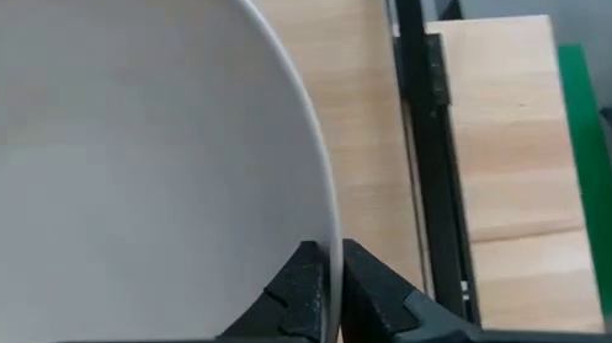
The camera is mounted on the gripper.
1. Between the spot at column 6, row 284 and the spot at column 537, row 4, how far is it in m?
1.558
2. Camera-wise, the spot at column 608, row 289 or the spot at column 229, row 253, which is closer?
spot at column 229, row 253
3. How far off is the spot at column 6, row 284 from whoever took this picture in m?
0.140
